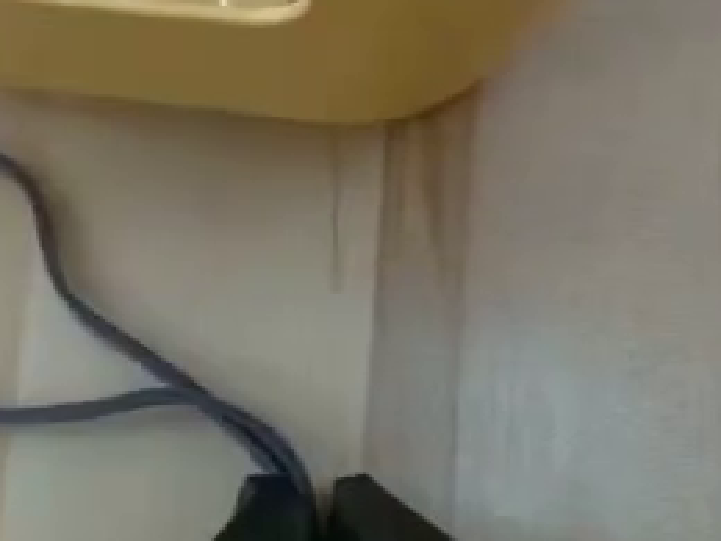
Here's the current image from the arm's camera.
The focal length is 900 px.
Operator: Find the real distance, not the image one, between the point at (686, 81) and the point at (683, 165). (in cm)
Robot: 1.0 centimetres.
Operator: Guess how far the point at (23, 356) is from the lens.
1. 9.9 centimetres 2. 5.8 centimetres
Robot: 1
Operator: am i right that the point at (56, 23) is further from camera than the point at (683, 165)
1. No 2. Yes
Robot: 1
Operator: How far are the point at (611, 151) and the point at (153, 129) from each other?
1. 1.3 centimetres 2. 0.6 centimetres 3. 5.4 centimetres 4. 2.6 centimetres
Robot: 3
